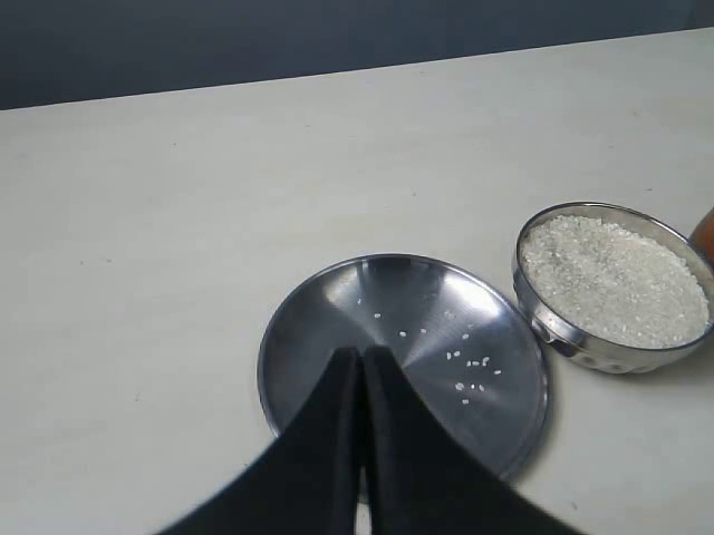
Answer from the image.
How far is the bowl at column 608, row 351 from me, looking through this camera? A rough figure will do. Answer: 36 cm
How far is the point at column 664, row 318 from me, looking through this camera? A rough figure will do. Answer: 38 cm
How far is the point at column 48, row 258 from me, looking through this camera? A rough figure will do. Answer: 47 cm
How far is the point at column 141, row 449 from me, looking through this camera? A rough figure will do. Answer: 36 cm
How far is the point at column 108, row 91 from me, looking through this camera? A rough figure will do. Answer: 83 cm
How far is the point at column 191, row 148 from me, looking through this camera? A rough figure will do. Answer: 58 cm
